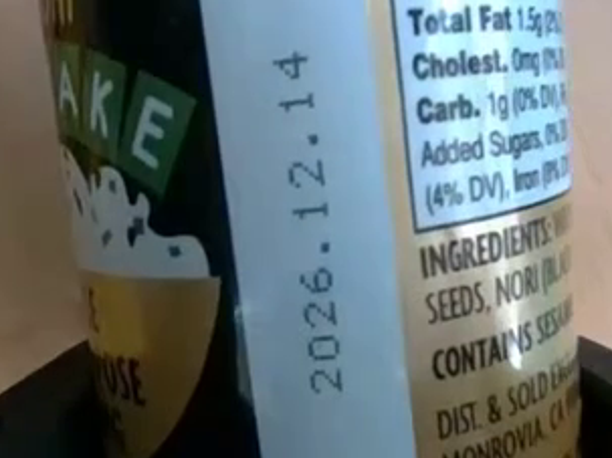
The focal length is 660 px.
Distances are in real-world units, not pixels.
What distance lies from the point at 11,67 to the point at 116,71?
5.0 centimetres

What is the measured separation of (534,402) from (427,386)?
0.56 inches

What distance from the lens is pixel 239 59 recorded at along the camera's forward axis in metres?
0.061

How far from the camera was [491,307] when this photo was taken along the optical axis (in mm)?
68

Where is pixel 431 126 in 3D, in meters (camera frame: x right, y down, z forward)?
(0.012, -0.010, 0.064)

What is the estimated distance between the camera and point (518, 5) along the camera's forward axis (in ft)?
0.229

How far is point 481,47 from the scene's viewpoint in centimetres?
6.7

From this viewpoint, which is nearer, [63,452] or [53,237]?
[63,452]

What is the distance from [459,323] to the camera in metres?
0.066

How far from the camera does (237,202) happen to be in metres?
0.063

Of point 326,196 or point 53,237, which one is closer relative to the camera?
point 326,196

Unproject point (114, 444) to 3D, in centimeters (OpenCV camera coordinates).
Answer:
(-2.2, 2.5, 7.4)

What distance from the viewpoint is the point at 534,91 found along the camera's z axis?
0.072 m

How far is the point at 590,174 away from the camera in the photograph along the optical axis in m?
0.124

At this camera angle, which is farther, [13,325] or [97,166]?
[13,325]

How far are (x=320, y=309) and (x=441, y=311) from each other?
0.040ft

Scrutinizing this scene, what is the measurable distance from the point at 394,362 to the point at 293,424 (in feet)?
0.038

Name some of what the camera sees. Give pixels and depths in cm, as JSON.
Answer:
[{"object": "gold-labelled jar", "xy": [324, 229], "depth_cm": 6.3}]
